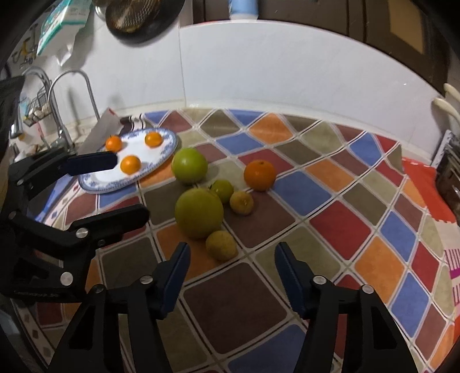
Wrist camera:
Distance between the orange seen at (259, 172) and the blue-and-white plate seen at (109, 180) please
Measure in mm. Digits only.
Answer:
245
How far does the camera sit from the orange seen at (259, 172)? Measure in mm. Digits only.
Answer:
212
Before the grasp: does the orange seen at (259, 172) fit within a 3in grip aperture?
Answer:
yep
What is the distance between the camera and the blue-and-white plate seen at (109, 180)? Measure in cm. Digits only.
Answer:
24.8
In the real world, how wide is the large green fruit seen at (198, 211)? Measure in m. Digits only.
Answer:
0.048
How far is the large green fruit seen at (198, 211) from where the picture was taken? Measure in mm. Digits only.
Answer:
158
